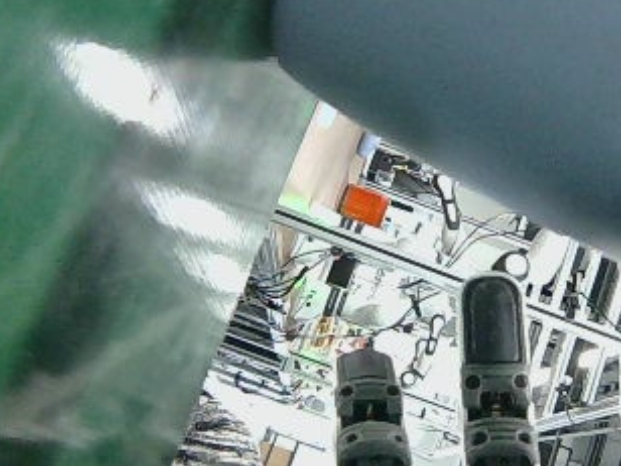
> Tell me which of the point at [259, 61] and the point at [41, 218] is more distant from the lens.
The point at [259, 61]
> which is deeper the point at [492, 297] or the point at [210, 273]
The point at [492, 297]
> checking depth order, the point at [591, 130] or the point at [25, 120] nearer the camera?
The point at [25, 120]
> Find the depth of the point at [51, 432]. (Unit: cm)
Approximately 11.6 centimetres
